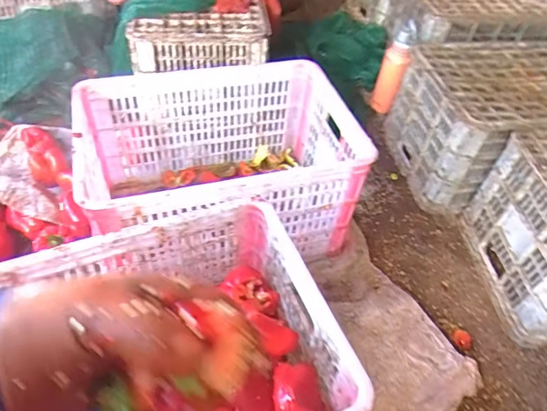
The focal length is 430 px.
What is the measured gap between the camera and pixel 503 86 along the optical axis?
3.378 ft

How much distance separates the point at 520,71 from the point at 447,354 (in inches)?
29.28

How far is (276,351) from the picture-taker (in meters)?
0.616

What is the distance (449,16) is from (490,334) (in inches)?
36.23

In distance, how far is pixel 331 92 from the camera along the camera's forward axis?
3.219 ft

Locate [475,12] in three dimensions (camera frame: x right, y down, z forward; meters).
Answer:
(0.599, -0.570, 1.282)

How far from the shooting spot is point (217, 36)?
3.539 feet

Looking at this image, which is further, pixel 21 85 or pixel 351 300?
pixel 21 85

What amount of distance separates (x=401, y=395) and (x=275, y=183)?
0.444 meters

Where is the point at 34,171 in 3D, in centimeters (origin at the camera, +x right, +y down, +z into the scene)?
(-57.0, -8.1, 103.4)

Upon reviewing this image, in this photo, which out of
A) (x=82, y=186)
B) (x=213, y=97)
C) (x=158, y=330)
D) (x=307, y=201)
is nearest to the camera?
(x=158, y=330)

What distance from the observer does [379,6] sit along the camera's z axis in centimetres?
166.4

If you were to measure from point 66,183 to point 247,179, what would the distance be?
50.5 centimetres

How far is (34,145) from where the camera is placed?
1011 millimetres

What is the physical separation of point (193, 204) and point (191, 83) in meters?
0.361

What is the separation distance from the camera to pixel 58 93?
1143 mm

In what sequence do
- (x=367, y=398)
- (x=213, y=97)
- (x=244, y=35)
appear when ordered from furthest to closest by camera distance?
(x=244, y=35) > (x=213, y=97) > (x=367, y=398)

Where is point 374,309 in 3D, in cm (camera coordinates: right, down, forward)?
(20.6, 21.3, 88.4)

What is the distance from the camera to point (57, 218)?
895 millimetres

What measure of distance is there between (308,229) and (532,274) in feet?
1.426

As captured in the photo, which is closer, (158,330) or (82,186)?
(158,330)

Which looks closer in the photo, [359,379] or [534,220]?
[359,379]

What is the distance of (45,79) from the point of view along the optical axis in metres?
1.098
